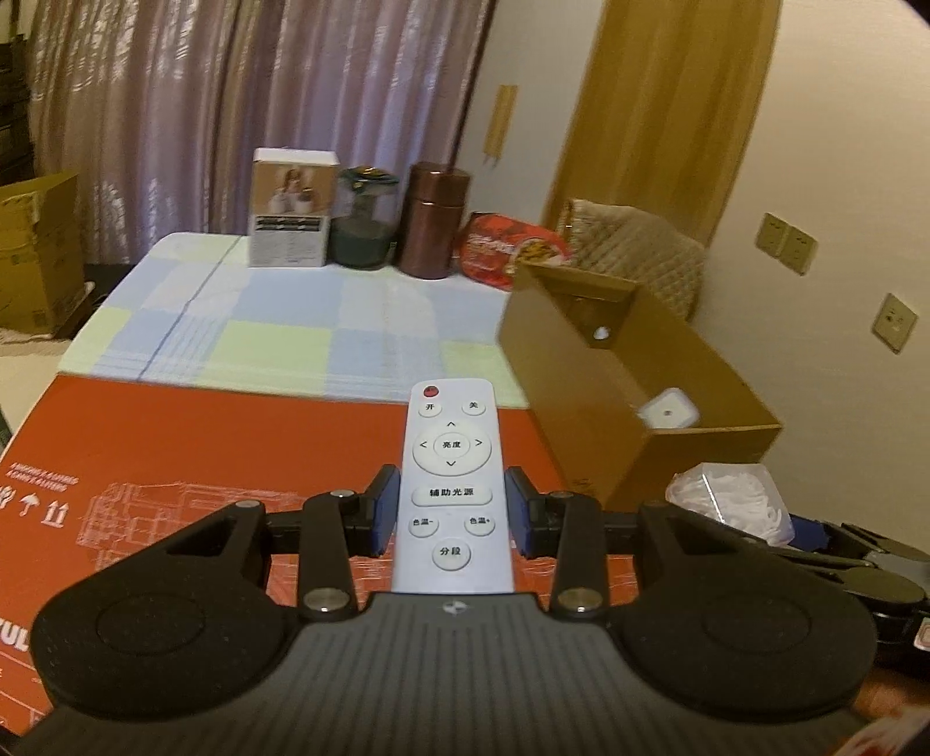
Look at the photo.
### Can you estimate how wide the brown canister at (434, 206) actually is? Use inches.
4.1

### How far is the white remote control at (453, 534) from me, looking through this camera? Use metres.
0.133

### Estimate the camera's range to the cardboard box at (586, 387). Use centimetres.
39.9

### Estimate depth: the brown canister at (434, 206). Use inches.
27.3

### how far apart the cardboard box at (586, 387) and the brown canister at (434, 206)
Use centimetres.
44.4

